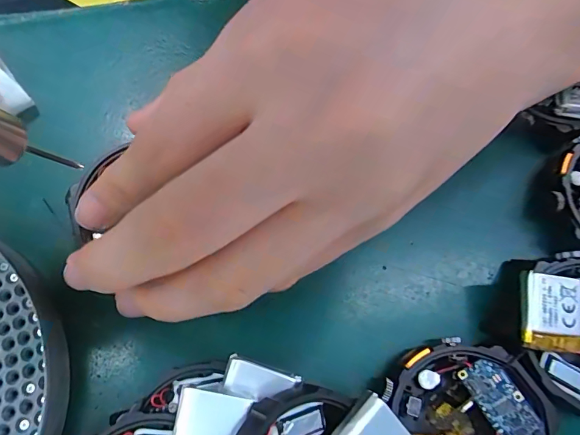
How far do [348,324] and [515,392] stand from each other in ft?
0.222

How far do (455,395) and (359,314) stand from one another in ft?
0.183

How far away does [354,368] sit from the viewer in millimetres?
163

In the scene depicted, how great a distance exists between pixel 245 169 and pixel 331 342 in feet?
0.409

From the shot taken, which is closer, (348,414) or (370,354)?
(348,414)

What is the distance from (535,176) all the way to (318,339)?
0.108 metres

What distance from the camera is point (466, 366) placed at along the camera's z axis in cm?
13.1

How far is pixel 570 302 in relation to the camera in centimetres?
13.8

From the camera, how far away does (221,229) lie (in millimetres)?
84

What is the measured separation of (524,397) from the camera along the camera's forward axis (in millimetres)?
127

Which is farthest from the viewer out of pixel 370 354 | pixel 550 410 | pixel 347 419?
pixel 370 354

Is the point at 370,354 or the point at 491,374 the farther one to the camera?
the point at 370,354

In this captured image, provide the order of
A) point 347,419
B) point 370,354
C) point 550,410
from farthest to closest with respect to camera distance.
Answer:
point 370,354 > point 550,410 > point 347,419

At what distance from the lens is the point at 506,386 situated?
0.129 m

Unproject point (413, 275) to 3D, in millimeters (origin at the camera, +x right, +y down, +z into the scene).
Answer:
(50, 25, 178)

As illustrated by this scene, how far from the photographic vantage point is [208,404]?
0.110 meters

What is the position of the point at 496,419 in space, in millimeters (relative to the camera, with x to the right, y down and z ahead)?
(60, 62, 129)

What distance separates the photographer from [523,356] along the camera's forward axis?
0.434 ft

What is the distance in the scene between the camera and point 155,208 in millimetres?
85

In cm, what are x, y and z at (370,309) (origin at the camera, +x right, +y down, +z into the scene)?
(3.3, 4.1, 18.0)

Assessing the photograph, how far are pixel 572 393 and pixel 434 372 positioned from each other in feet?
0.136

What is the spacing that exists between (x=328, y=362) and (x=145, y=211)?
0.121 meters

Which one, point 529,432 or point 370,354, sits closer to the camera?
point 529,432
